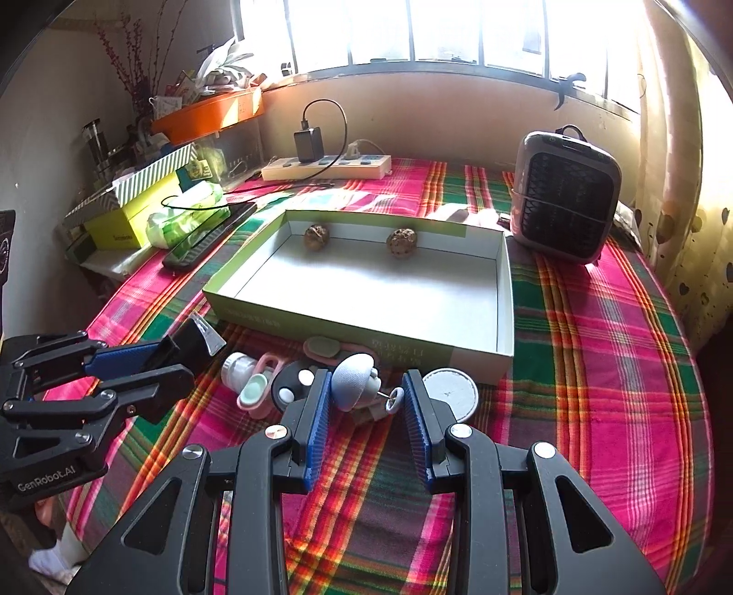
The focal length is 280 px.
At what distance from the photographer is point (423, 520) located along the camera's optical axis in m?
0.12

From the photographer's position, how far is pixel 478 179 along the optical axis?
43.3 centimetres

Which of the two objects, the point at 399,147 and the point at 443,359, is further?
the point at 399,147

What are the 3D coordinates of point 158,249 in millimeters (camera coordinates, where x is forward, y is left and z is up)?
(369, 341, 96)

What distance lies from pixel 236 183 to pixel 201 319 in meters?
0.54

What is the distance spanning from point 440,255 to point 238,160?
0.56m

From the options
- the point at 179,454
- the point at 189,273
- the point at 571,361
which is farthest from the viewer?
the point at 189,273

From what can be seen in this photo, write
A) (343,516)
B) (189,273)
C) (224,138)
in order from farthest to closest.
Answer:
(224,138), (189,273), (343,516)

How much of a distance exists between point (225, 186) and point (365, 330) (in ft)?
1.83

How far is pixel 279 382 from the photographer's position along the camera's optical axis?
0.533 feet

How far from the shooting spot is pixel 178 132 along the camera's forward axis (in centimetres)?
43.2

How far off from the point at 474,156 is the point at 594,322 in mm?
443

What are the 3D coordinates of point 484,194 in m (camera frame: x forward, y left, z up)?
(0.385, -0.186, 0.174)

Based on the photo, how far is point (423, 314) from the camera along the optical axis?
0.22 m

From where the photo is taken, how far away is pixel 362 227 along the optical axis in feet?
0.95

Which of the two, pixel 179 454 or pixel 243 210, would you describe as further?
pixel 243 210

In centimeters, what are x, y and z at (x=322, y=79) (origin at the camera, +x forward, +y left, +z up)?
(47.7, 9.4, 51.3)

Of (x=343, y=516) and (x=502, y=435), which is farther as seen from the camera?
(x=502, y=435)

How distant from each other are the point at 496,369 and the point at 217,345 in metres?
0.16

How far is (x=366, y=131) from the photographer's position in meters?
0.54

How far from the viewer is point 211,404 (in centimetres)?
17.9

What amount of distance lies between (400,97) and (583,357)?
1.859ft

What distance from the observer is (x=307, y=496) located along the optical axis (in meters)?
0.13
